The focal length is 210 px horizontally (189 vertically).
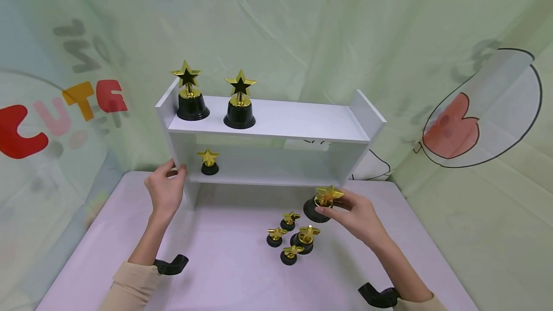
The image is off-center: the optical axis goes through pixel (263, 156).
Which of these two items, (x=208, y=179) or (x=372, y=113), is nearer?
(x=372, y=113)

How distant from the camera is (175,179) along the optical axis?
435 mm

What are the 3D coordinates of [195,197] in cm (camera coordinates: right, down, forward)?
(-22.1, 14.9, 66.8)

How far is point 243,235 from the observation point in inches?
23.26

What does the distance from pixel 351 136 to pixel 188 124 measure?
0.329 meters

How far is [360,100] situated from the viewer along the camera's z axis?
1.547 feet

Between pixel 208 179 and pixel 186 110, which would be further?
pixel 208 179

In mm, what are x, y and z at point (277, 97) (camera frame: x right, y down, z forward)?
(34, -163, 522)

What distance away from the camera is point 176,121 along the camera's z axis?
40.9 cm

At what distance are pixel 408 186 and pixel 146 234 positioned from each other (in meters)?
0.837

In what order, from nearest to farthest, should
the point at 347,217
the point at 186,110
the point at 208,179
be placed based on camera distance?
the point at 347,217
the point at 186,110
the point at 208,179

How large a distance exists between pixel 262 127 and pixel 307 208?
8.79 inches

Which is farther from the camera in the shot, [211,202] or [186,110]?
[211,202]

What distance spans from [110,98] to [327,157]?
62.2cm

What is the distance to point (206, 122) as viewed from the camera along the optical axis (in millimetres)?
418

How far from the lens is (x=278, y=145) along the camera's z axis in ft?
2.172

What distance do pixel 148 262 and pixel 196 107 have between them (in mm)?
335

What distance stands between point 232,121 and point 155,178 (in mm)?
202

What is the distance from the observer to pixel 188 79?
1.228ft

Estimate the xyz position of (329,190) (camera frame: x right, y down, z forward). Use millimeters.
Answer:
(125, 72, 394)

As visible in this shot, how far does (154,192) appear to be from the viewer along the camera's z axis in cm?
41.1

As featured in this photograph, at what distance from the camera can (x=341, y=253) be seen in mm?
564

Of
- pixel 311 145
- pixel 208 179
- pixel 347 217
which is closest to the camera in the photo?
pixel 347 217
